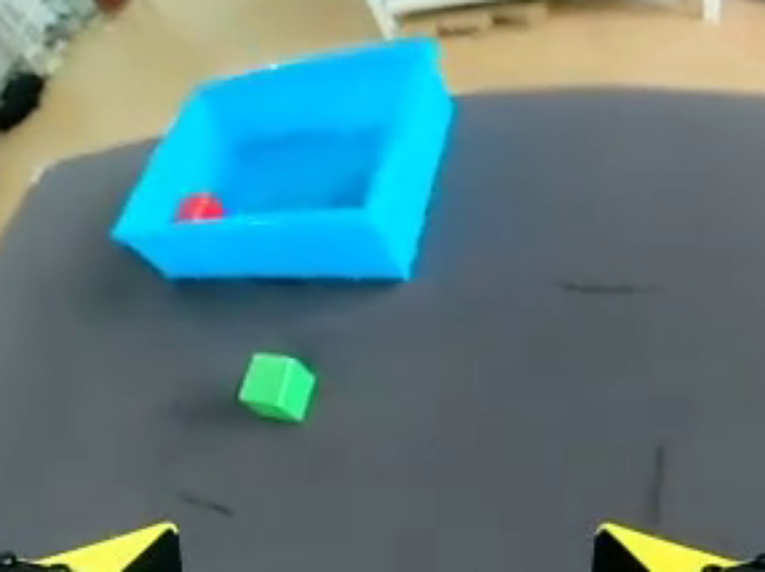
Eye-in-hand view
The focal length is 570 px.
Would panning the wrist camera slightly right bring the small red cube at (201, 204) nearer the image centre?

no

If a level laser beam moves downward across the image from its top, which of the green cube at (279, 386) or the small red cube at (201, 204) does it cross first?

the small red cube

